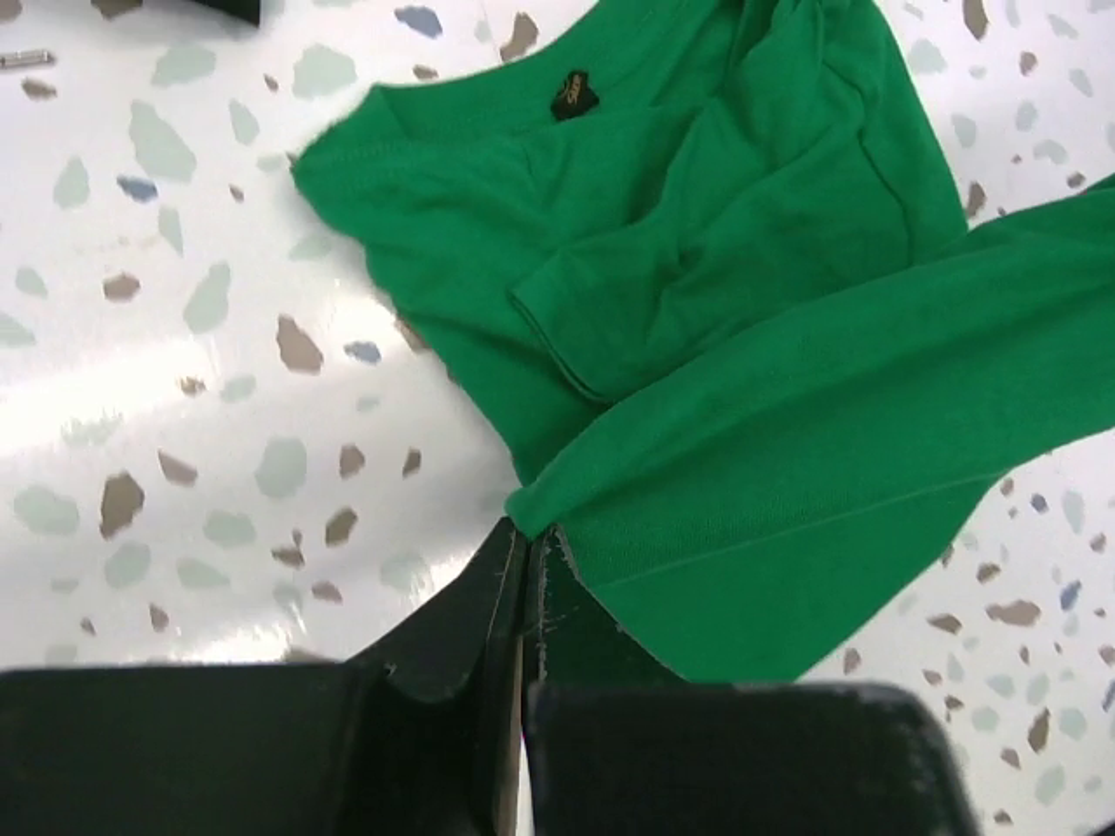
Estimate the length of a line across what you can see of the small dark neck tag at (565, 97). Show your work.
True span ≈ 1.5 cm
Edges: (551, 104), (589, 87)
Span in the image = √((589 − 551)² + (104 − 87)²) = 42 px
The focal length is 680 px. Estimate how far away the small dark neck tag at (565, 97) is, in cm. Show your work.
Depth = focal length × true span / span in the image = 680 × 1.5 / 42 = 24.3 cm
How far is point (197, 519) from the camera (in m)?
0.220
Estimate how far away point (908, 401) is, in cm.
15.6
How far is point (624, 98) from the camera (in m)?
0.247
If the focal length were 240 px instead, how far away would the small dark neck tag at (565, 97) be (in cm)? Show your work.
Depth = focal length × true span / span in the image = 240 × 1.5 / 42 = 8.6 cm
